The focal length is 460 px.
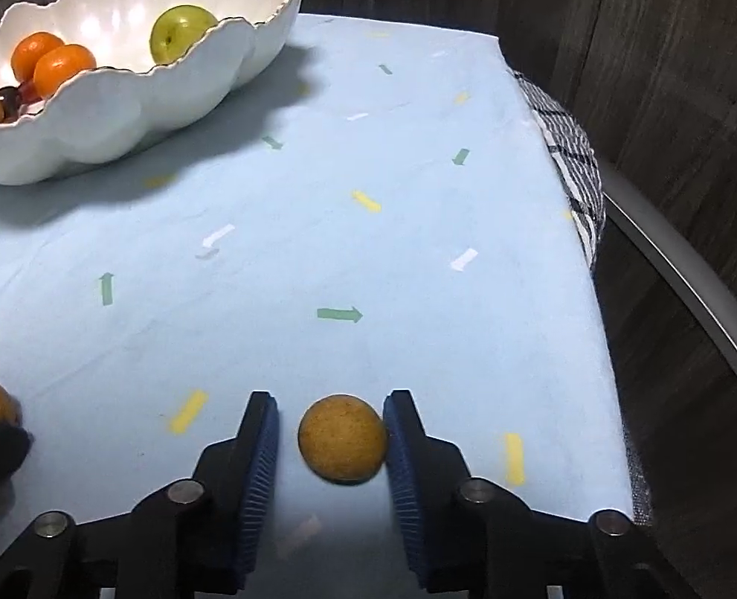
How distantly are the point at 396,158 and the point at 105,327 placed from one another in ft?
0.484

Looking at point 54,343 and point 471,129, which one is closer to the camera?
point 54,343

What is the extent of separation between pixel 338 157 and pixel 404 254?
70 millimetres

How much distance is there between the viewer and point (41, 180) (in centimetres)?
18.0

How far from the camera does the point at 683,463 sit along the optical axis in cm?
29.9

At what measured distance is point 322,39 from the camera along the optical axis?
31.8 centimetres

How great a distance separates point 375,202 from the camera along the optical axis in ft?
0.621

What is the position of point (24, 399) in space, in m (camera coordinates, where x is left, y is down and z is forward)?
(0.115, 0.035, 0.120)

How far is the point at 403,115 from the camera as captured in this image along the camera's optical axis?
0.783 feet

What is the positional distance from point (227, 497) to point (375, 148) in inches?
7.08

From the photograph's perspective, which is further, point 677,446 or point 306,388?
point 677,446

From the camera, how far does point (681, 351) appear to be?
29.1cm

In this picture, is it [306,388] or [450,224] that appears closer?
[306,388]

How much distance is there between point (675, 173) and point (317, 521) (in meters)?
0.306

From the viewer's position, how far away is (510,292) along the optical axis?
0.159m

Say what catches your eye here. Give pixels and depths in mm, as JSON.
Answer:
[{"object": "light blue cloth", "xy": [322, 234], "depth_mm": 176}]

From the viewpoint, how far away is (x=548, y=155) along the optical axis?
0.212 m

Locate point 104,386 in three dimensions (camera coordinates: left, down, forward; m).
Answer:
(0.084, 0.029, 0.128)
